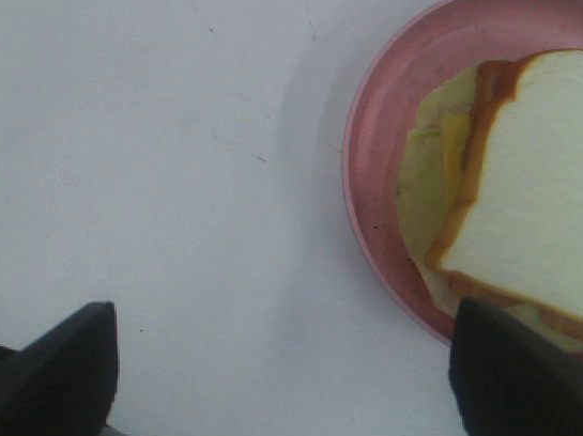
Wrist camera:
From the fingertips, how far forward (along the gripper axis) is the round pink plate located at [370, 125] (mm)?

197 mm

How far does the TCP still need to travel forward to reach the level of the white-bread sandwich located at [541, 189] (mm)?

142 mm

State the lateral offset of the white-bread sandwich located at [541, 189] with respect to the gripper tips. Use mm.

127 mm to the right

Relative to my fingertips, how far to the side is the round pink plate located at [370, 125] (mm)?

52 mm to the right

